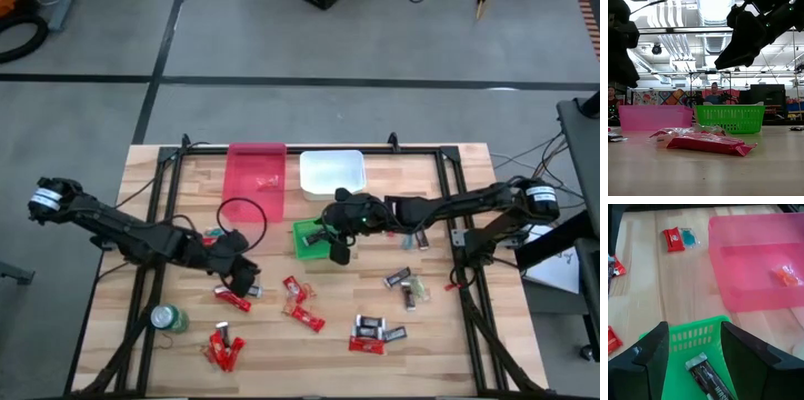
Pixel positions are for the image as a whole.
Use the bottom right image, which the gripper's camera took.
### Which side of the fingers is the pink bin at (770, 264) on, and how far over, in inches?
Right: 6.6 inches

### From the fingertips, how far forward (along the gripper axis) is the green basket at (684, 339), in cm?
10.2 centimeters

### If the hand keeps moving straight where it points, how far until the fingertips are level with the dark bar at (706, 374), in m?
0.083 meters

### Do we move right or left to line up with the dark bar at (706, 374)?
Right

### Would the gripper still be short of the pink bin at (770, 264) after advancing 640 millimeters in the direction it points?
No

